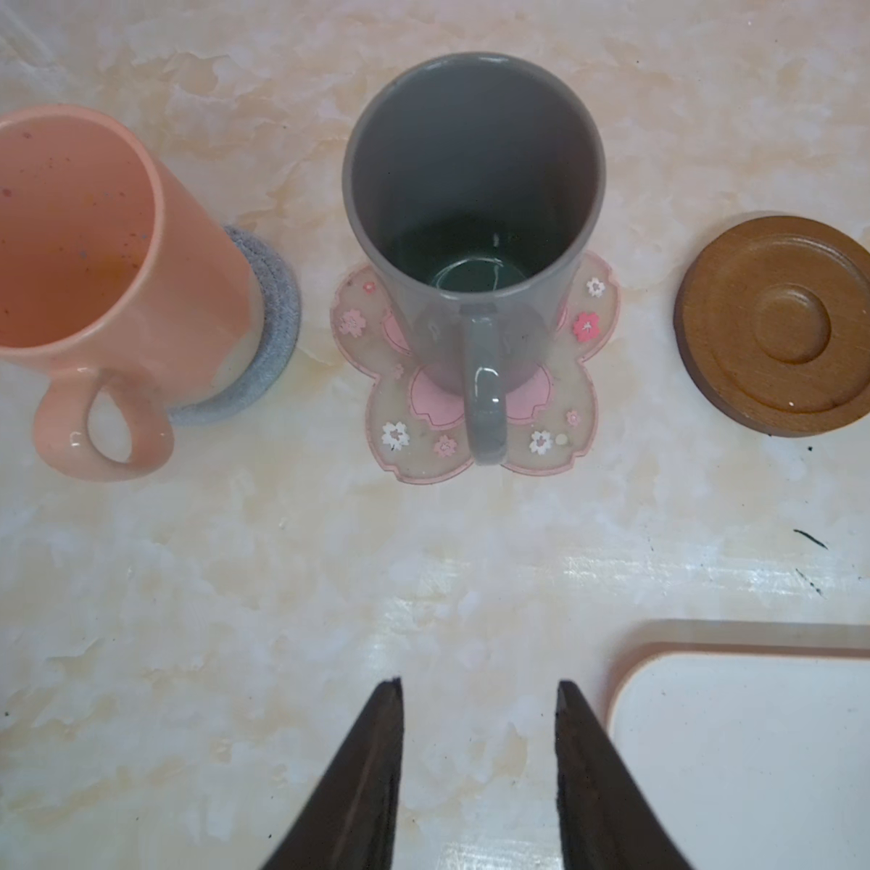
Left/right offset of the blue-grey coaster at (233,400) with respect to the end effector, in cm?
12.6 cm to the left
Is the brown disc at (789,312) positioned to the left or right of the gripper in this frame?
Right
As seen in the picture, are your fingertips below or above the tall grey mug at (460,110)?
Below
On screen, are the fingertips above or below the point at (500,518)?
Below
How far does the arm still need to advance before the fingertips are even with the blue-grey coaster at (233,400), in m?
0.168 m
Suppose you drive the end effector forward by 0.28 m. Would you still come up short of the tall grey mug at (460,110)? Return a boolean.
False
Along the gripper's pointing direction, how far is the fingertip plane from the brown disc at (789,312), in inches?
7.3 in
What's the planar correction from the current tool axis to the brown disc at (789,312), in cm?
16.1 cm to the right, then 2.4 cm up
